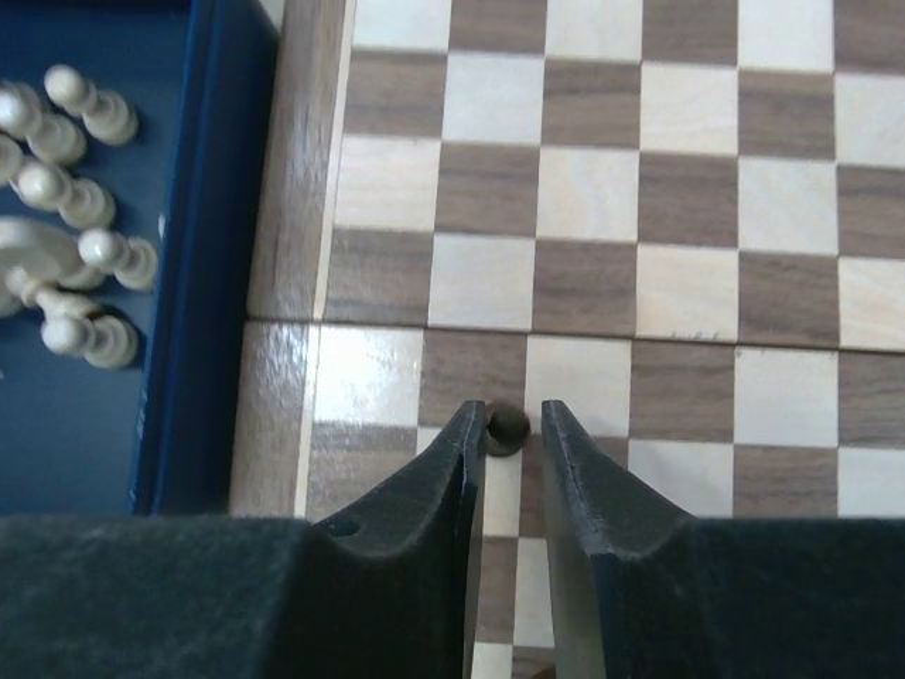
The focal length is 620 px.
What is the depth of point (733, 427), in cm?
17.9
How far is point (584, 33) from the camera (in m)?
0.194
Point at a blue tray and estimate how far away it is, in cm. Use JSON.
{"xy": [47, 437], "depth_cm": 20.1}
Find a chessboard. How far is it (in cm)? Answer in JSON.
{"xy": [713, 218], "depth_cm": 18.6}
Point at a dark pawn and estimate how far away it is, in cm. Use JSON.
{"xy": [509, 427], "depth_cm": 17.7}
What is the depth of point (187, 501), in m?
0.159
